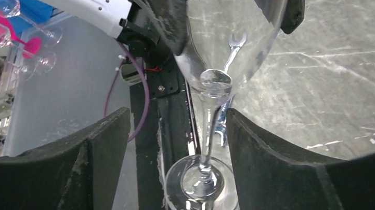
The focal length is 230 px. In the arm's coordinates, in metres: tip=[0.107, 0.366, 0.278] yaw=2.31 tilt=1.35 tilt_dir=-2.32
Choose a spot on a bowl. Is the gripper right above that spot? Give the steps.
Bowl: pixel (242, 7)
Where the gripper would land: (236, 162)
Gap right in the image ≈ 0.052 m
Gap up in the image ≈ 0.014 m
Image right, in the arm's axes = (cos(yaw), sin(yaw)) = (cos(2.31), sin(2.31)) = (-0.674, 0.739)
Image up, in the arm's axes = (-sin(yaw), cos(yaw)) = (-0.739, -0.674)
Move = gap right · image right + gap up · image up = 0.052 · (-0.674, 0.739) + 0.014 · (-0.739, -0.674) = (-0.045, 0.029) m
Target = tip + move = (0.107, 0.366) + (-0.045, 0.029) = (0.062, 0.395) m
Distance to move = √((-0.045)² + 0.029²) = 0.054 m
Lined up (within 0.02 m)? 0.054 ≥ 0.02, so no
